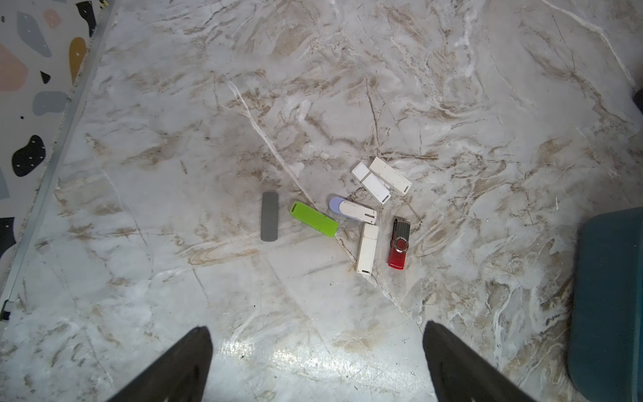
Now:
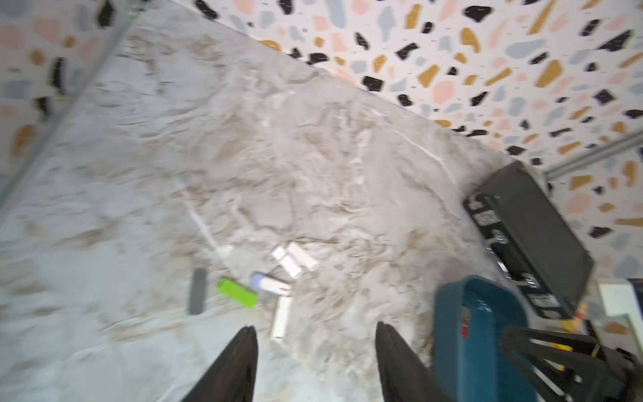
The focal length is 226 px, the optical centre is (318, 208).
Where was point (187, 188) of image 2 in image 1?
[244, 94]
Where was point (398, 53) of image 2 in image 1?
out of view
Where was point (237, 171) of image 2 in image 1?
[302, 68]
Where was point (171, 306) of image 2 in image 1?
[243, 231]
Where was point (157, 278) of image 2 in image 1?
[225, 200]
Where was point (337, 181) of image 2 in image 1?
[434, 74]
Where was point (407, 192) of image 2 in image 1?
[541, 85]
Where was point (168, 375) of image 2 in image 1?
[249, 302]
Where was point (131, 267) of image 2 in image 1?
[197, 188]
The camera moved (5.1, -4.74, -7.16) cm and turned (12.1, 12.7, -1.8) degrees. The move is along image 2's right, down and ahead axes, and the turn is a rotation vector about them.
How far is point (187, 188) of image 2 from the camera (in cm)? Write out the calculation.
Same point in image 1: (244, 94)
Lens distortion: small, but non-square pixels can throw off triangulation
Depth ≈ 34.5 cm
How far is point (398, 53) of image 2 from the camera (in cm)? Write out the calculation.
Same point in image 1: out of view, so can't triangulate
Depth ≈ 49.5 cm
